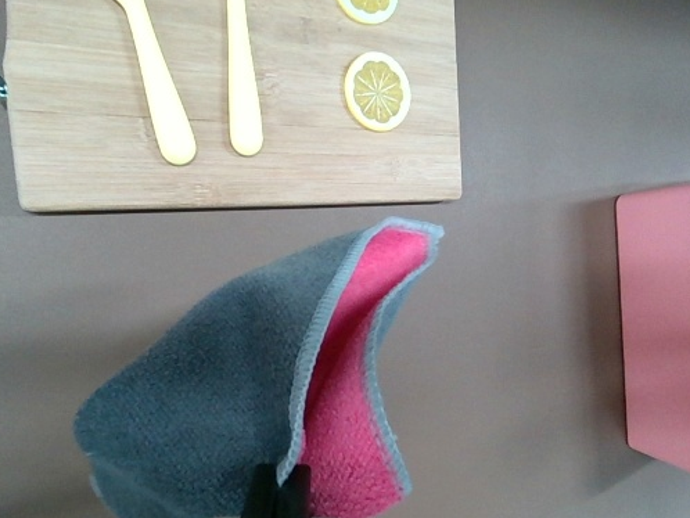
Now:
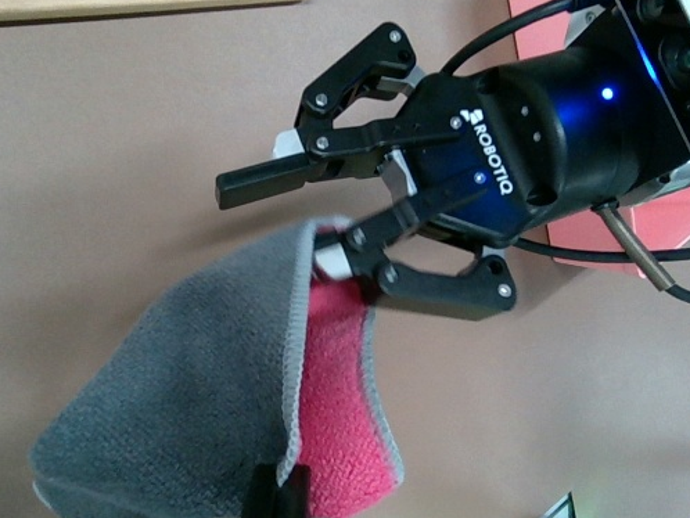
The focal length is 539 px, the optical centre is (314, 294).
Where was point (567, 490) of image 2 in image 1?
out of view
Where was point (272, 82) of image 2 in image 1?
hidden
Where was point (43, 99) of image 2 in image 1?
[232, 270]
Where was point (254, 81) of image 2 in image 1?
hidden
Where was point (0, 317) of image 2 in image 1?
hidden
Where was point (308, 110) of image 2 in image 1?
moved
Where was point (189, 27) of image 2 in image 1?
[353, 218]
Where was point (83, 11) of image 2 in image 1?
[278, 205]
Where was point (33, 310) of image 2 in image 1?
hidden
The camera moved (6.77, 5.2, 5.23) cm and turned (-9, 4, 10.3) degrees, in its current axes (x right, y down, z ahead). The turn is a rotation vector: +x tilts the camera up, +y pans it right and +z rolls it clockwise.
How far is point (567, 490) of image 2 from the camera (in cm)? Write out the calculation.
Same point in image 1: out of view, so can't triangulate
Estimated depth ~ 70.3 cm
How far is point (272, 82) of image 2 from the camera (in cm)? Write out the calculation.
Same point in image 1: hidden, so can't triangulate
Estimated depth ~ 39.2 cm
